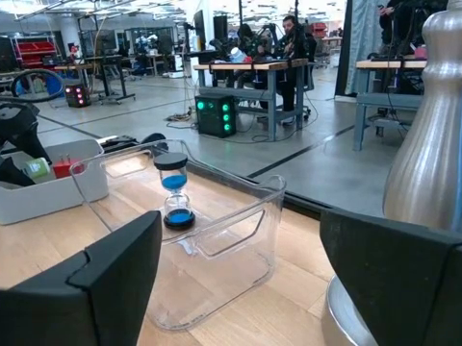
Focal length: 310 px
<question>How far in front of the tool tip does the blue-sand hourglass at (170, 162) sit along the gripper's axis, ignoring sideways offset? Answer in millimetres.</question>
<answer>287 millimetres or so.</answer>
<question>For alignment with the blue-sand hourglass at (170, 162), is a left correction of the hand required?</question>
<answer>yes</answer>
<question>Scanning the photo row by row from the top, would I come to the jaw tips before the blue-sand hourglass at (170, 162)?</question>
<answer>No.</answer>
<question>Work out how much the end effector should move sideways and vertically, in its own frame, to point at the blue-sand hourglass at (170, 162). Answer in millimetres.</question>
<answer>Shift 69 millimetres left and 76 millimetres down.</answer>
